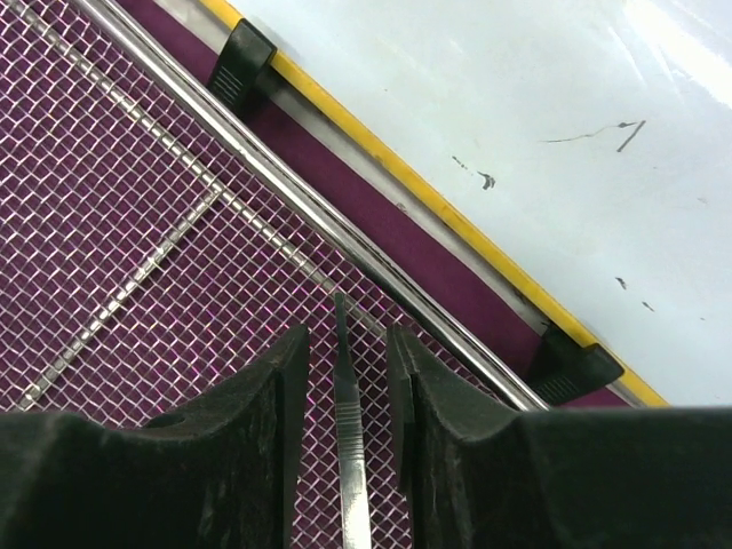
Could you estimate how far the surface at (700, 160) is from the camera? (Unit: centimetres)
11.8 cm.
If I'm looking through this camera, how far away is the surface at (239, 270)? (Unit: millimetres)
168 mm.
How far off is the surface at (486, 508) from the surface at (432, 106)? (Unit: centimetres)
11.6 cm.
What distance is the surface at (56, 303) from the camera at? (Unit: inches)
6.7 in.
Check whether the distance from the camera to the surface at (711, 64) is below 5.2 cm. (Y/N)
N.
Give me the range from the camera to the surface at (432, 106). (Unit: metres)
0.134 m.
